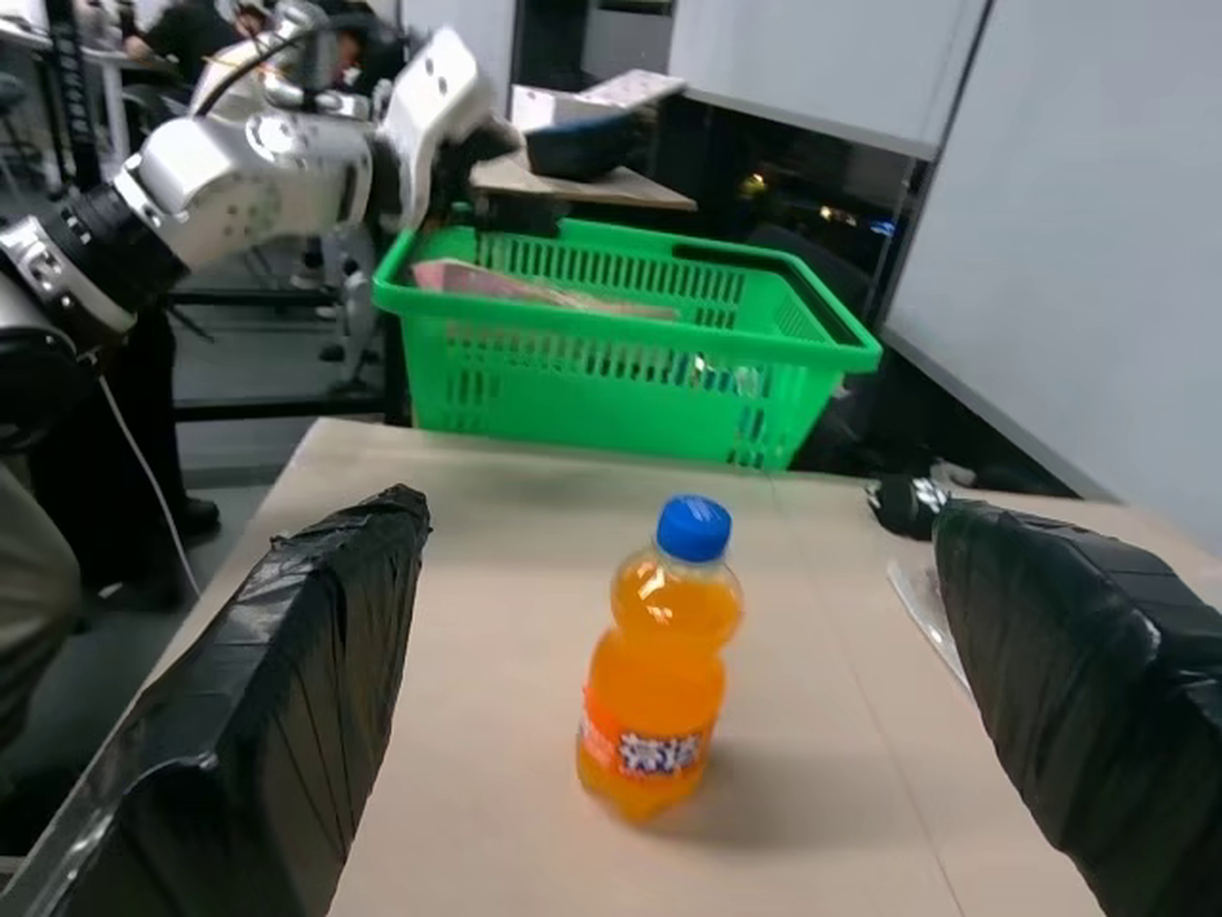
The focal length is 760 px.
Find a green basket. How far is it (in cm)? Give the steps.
Location: (728, 383)
Endpoints: (392, 312), (874, 369)
Apparent size = sqrt((874 - 392)^2 + (369 - 312)^2) = 485 px
Actual size: about 37.0 cm
Distance = focal length * actual size / apparent size = 760 * 37.0 / 485 = 58.0 cm
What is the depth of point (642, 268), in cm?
78.2
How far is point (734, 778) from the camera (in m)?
0.354
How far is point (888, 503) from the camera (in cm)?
56.8
